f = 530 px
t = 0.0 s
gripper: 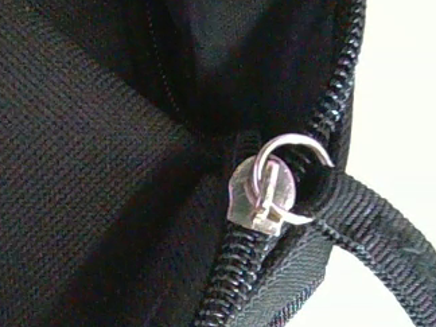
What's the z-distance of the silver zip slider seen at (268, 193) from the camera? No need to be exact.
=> 3 inches or so.
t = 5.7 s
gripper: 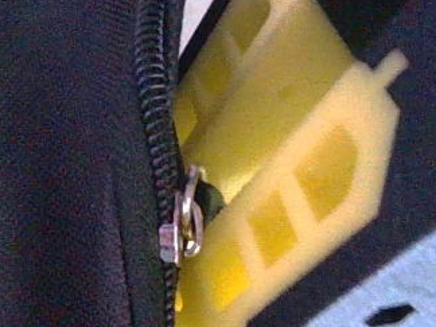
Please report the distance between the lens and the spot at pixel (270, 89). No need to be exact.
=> Maybe 4 inches.
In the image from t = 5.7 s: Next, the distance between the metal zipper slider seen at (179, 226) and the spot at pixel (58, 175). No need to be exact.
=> 2 inches
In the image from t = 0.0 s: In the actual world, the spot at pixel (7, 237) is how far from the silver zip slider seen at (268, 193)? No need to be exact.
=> 2 inches
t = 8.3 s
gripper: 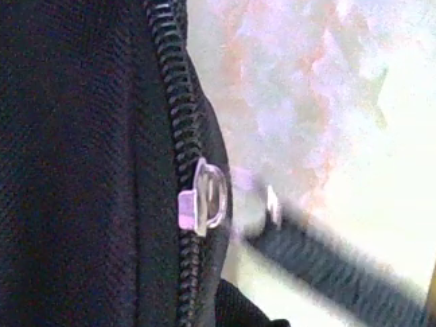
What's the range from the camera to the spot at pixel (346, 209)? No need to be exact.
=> Roughly 8 inches from the viewpoint.
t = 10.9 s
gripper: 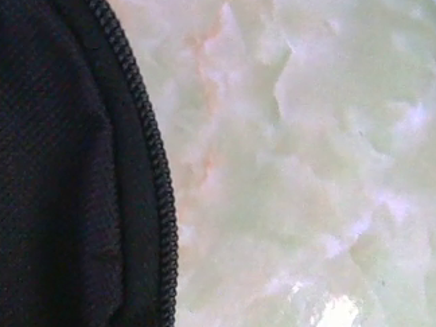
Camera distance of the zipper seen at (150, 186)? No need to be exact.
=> It's roughly 4 inches from the lens.
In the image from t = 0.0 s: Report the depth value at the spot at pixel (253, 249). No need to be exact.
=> The spot at pixel (253, 249) sits about 3 inches away.
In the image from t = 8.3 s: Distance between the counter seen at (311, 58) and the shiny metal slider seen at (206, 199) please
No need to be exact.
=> 6 inches
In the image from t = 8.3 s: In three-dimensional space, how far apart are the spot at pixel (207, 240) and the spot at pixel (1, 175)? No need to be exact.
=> Best guess: 3 inches.
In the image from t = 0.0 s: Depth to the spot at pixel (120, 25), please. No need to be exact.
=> It's roughly 5 inches from the lens.
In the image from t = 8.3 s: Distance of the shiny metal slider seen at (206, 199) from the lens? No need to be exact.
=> Roughly 3 inches from the viewpoint.
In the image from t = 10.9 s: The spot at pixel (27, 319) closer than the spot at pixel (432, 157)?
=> Yes.
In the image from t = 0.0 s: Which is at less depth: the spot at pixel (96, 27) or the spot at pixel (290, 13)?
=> Going with the spot at pixel (290, 13).
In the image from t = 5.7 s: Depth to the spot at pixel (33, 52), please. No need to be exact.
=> The spot at pixel (33, 52) sits about 5 inches away.
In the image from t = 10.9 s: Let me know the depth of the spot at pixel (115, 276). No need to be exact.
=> The depth is 4 inches.
